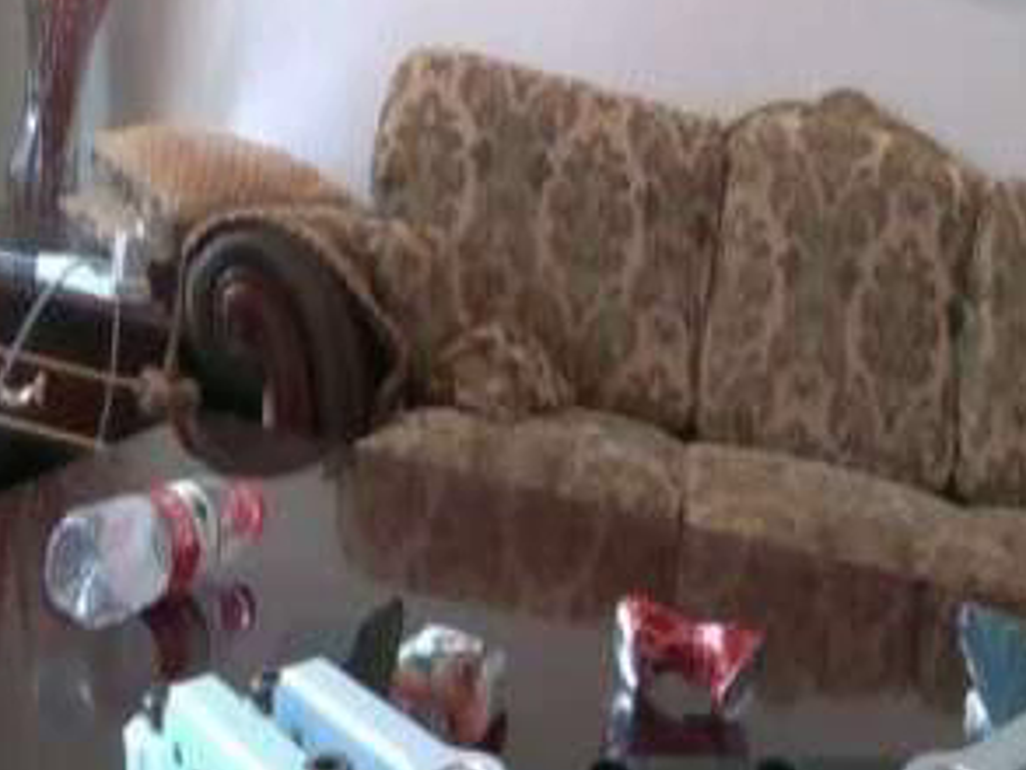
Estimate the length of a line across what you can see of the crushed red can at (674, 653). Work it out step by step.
Real size ≈ 10.5 cm
Edge pixels: (613, 639), (752, 672)
Size in pixels = √((752 - 613)² + (672 - 639)²) = 143 px
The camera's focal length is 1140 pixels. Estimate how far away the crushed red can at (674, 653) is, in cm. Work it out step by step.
Distance from the camera = focal length × real size / size in pixels = 1140 × 10.5 / 143 = 83.7 cm
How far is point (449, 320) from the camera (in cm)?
199.1
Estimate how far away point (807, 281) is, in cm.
234.3
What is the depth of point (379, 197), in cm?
240.2
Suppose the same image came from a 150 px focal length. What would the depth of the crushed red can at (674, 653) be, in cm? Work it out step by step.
Distance from the camera = focal length × real size / size in pixels = 150 × 10.5 / 143 = 11.0 cm
